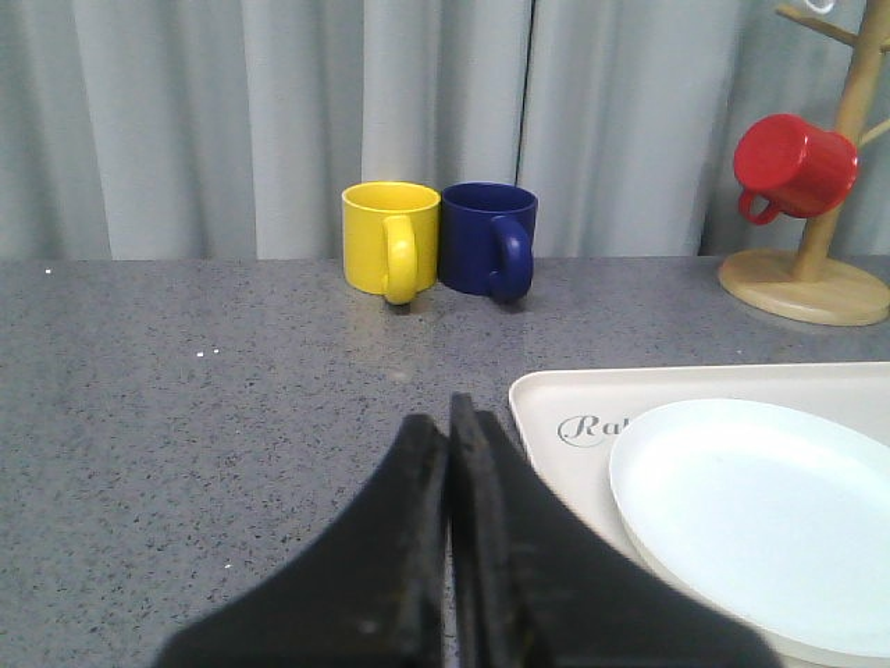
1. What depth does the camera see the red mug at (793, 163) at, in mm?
about 533 mm
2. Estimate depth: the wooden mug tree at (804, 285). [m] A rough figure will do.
about 0.63 m
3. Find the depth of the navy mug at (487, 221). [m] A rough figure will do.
about 0.58 m
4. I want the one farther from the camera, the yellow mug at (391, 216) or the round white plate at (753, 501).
the yellow mug
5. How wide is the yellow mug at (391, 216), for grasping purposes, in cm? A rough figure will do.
about 8 cm
